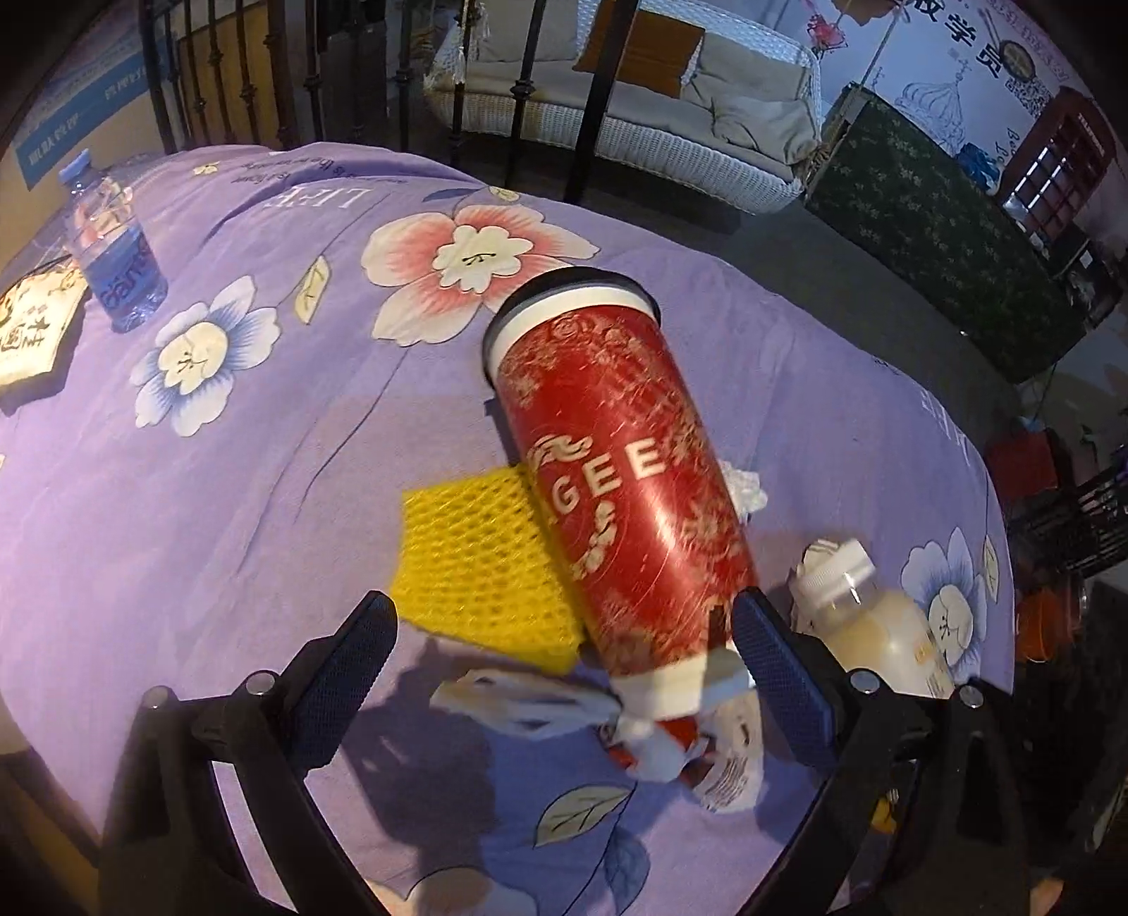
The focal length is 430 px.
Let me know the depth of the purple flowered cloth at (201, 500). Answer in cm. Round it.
It's 18 cm away.
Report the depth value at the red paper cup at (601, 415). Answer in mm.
Roughly 143 mm from the viewpoint.
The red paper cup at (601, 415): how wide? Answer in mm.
60 mm
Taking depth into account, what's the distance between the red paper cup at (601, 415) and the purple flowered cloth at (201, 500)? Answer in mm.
221 mm or so.
